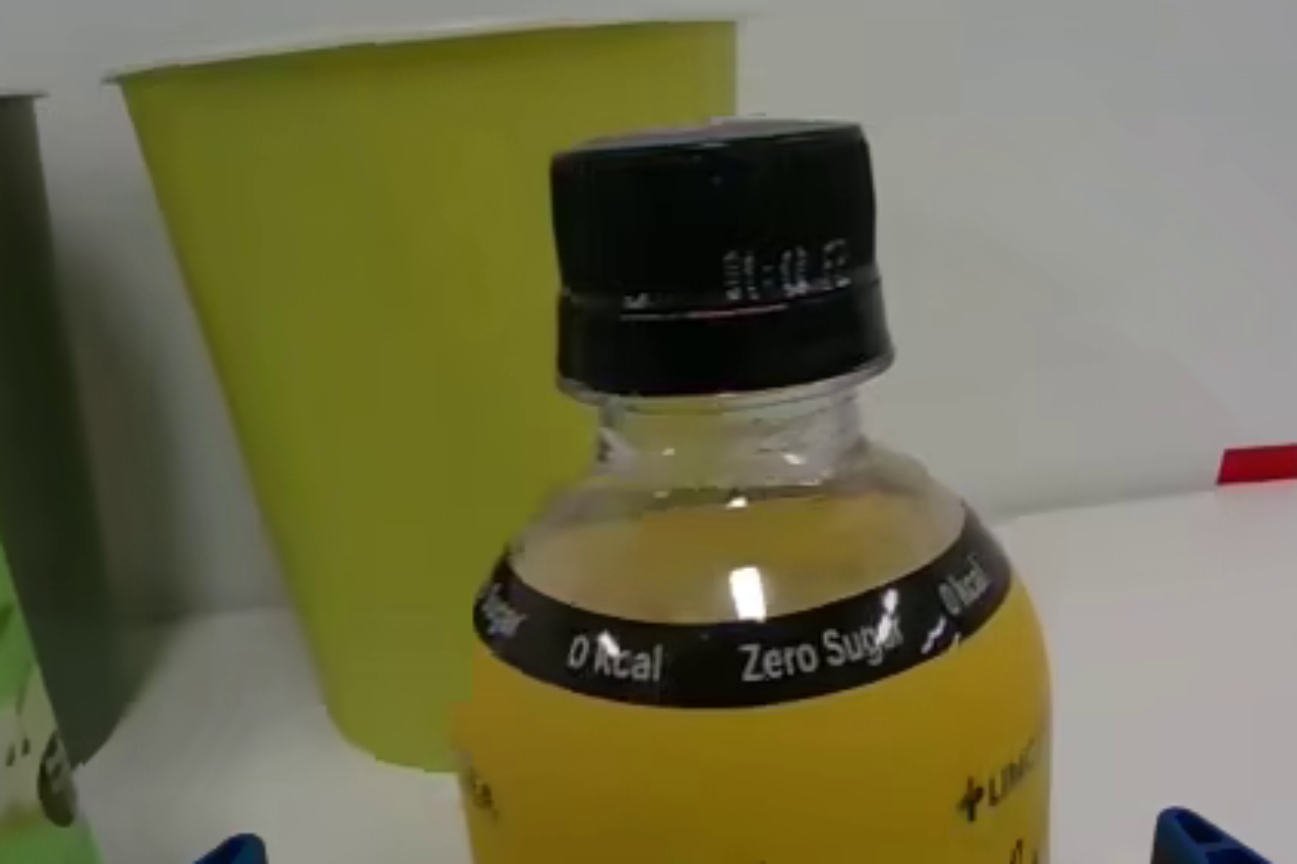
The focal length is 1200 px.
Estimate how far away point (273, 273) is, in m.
0.337
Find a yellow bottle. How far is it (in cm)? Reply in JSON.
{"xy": [755, 783], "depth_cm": 9.9}
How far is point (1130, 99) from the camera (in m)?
0.512
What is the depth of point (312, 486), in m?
0.371
